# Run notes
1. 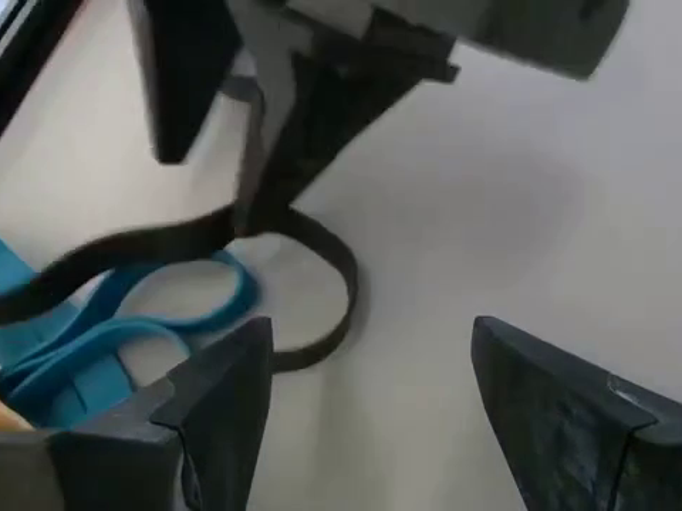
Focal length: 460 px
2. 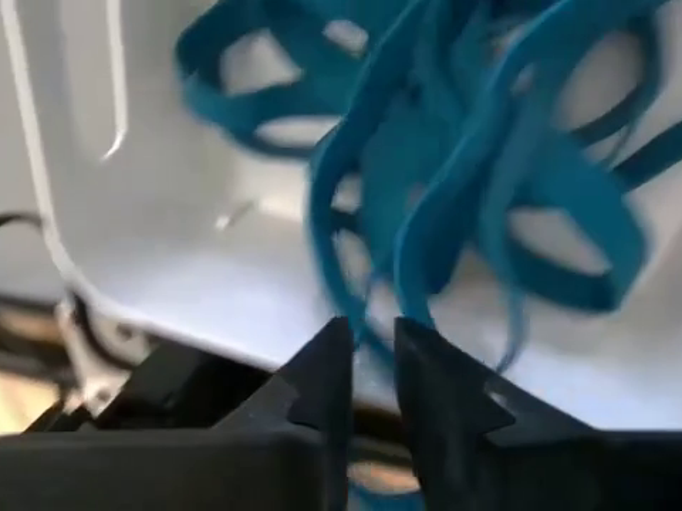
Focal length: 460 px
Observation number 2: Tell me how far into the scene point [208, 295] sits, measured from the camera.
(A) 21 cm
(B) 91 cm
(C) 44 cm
A
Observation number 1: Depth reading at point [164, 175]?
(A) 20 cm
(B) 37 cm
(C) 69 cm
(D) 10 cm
A
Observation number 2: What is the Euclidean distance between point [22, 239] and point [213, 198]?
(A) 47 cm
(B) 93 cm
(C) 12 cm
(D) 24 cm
C
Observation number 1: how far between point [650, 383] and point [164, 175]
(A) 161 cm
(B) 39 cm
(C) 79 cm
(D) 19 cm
D
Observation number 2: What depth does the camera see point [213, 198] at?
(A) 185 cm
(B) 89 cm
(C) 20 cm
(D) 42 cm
C
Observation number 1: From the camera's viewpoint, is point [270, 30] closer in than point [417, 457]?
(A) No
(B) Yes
B
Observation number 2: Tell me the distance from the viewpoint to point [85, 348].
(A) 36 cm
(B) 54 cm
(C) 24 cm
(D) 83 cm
C
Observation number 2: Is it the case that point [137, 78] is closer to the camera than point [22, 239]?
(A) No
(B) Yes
B
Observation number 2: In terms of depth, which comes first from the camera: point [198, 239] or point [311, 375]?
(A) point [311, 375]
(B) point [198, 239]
A
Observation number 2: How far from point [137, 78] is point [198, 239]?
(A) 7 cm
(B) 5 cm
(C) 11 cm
A
